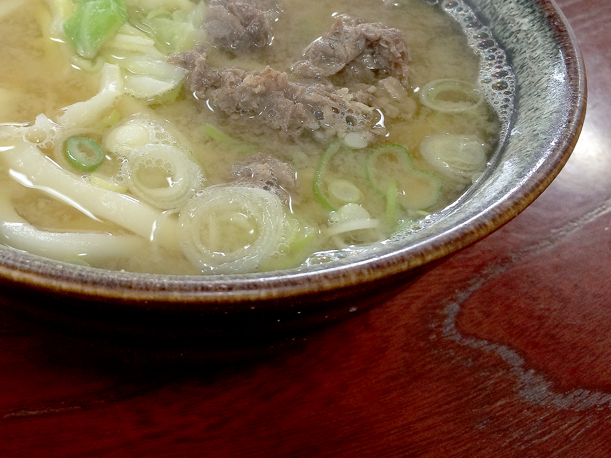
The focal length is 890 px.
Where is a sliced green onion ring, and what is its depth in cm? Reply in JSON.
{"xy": [232, 229], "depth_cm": 18.1}
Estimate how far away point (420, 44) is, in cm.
23.0
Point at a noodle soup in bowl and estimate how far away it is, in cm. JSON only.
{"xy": [175, 87], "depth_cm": 21.3}
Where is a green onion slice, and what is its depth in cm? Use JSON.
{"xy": [401, 178], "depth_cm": 19.4}
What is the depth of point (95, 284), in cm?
14.1
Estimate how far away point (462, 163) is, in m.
0.19
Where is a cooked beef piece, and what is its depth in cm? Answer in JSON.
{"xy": [278, 98], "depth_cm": 20.5}
